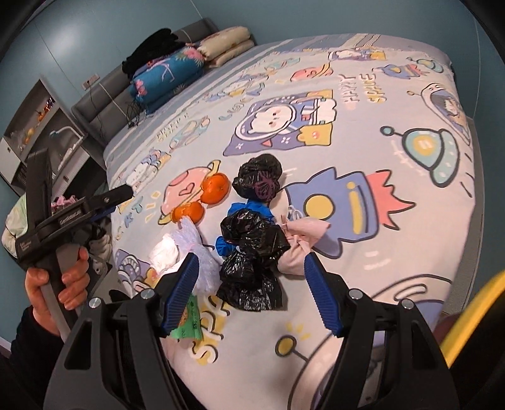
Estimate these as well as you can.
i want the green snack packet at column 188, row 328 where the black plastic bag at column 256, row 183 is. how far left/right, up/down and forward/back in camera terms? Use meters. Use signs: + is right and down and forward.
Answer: [0.087, -0.187, 0.073]
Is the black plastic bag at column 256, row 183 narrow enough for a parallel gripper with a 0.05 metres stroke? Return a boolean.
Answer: false
